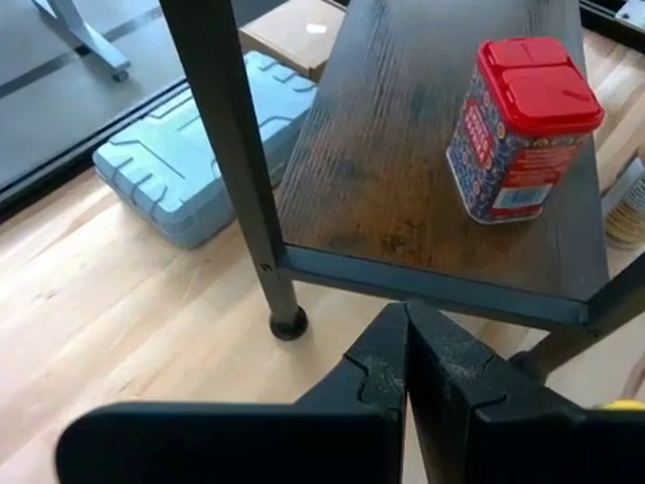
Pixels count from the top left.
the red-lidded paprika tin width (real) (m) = 0.07
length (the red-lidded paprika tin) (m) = 0.10
